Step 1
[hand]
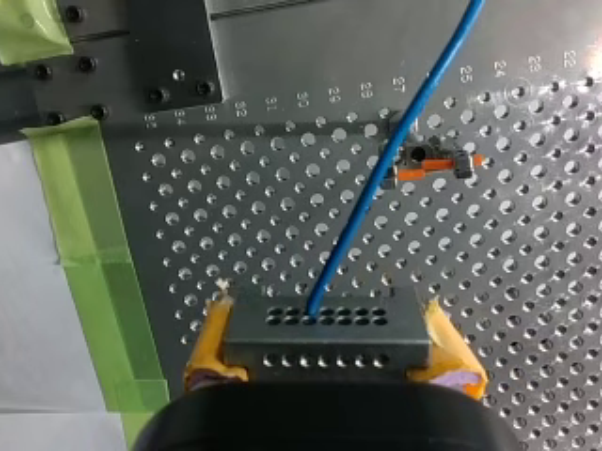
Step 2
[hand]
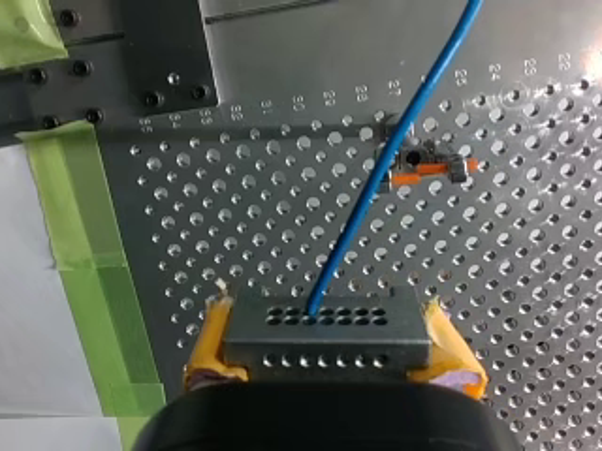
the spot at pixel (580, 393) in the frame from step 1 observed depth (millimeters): 393
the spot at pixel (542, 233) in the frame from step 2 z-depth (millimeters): 363
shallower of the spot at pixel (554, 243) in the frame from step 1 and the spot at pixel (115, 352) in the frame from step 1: spot at pixel (554, 243) in the frame from step 1
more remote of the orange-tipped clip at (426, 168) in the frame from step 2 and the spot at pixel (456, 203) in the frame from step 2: spot at pixel (456, 203) in the frame from step 2
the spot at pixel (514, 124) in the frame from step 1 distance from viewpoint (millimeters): 347
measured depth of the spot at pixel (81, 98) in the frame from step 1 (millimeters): 372
